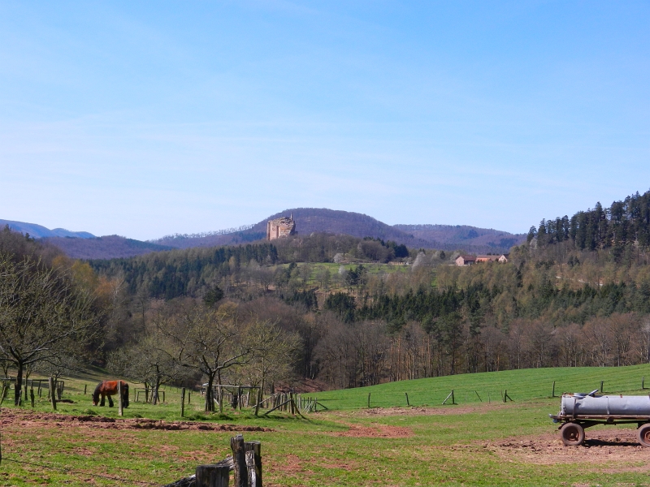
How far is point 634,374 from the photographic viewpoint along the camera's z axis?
61.0 meters

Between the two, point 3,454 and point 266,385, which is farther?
point 266,385

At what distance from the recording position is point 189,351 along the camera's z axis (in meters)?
43.6

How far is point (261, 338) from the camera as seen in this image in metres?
51.2

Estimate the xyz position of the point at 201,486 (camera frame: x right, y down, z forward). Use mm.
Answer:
(-1703, 3345, 8148)

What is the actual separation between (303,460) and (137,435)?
6374 mm

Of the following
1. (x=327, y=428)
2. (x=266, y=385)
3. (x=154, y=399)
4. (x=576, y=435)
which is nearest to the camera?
(x=576, y=435)

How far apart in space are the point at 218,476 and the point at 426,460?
1444 centimetres

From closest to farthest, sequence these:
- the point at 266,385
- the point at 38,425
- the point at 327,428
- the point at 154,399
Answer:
1. the point at 38,425
2. the point at 327,428
3. the point at 154,399
4. the point at 266,385

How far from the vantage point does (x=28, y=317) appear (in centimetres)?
3447

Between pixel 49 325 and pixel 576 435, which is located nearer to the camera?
pixel 576 435

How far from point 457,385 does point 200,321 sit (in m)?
41.8

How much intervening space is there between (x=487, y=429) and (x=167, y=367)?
30.4 m

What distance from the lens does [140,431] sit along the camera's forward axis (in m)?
22.5

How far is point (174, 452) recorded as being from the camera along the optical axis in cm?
1827

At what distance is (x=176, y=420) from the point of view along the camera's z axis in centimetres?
2742

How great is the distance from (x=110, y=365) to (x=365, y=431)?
47.2 metres

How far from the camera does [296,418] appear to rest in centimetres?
3594

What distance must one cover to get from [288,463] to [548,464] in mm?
9495

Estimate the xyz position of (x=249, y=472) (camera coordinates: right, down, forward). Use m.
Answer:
(-1.22, 3.72, 9.62)

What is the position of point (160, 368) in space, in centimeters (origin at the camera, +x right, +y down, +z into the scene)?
(-1499, 1144, 5400)

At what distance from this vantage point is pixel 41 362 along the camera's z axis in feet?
151

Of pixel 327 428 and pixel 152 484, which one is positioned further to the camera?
pixel 327 428
